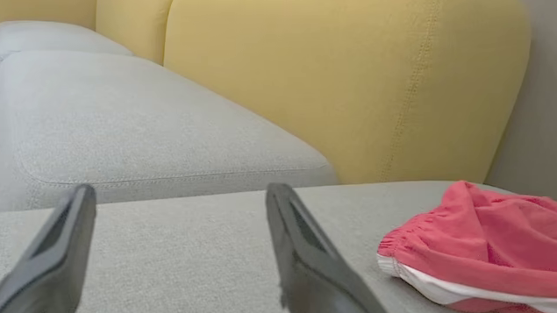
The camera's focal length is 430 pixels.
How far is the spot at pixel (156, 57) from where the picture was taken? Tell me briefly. 1671 millimeters, roughly.
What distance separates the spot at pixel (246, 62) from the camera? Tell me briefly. About 1143 millimeters.
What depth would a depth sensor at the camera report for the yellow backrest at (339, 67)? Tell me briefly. 871 millimeters or so.
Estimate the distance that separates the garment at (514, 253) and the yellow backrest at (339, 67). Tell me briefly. 562 millimeters
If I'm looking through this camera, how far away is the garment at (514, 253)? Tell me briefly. Somewhere near 371 millimeters.
